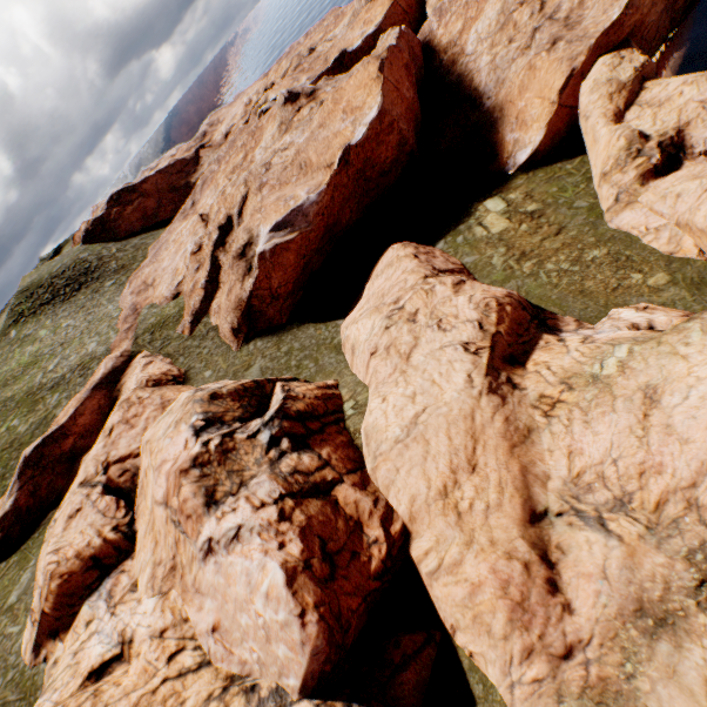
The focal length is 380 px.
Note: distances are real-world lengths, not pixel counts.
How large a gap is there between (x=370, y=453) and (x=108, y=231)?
2552 inches

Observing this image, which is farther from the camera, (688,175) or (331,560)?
(688,175)

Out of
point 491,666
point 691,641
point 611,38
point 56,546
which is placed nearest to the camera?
point 691,641

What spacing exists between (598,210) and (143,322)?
133ft

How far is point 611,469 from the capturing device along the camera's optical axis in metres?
12.9

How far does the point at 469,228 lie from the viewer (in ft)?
94.4

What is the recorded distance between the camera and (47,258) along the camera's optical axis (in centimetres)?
7429

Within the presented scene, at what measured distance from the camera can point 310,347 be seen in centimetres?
2760

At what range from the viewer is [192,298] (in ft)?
118

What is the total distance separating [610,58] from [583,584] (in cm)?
3282

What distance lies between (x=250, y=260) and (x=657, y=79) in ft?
101

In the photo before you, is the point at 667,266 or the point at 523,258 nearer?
the point at 667,266

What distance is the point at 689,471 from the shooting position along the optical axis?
11022mm

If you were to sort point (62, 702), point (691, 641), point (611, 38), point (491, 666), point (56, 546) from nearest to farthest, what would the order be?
point (691, 641) < point (491, 666) < point (62, 702) < point (56, 546) < point (611, 38)

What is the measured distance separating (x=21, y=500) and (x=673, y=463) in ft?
123

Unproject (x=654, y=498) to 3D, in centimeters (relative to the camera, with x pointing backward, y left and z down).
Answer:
(-1166, -938, 452)

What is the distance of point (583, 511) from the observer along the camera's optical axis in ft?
42.4

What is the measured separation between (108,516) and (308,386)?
532 inches

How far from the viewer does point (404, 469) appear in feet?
53.1

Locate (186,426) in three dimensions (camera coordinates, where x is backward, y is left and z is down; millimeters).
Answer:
(-18873, 8433, 3704)

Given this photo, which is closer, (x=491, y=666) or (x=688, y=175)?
(x=491, y=666)

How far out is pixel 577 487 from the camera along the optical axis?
13.4 meters

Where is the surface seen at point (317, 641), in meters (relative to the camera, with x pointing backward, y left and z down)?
(-11.93, 1.15, 9.25)
